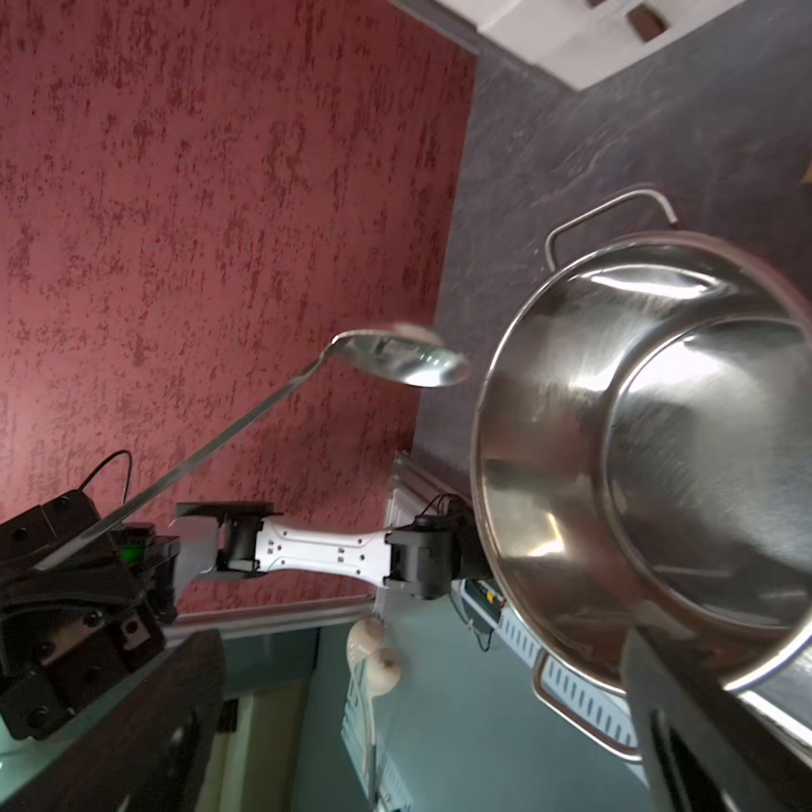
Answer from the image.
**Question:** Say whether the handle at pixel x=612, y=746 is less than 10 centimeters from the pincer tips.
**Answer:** No

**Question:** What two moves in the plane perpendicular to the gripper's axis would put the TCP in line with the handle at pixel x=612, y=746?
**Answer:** 11.0 centimeters to the right, 19.2 centimeters down

